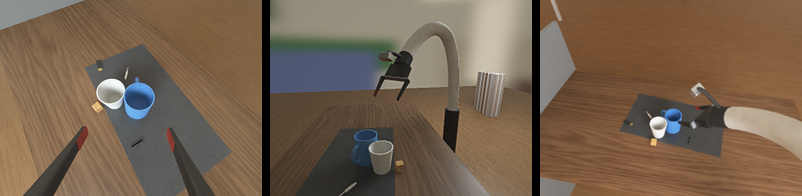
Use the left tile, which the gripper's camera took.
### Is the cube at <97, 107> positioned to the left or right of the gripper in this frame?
left

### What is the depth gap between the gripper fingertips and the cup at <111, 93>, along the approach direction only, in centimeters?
22.2 centimeters

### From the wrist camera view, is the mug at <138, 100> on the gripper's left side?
no

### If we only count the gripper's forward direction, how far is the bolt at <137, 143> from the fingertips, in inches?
4.7 inches

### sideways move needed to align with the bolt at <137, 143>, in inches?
0.8 inches right

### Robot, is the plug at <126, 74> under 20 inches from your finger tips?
yes

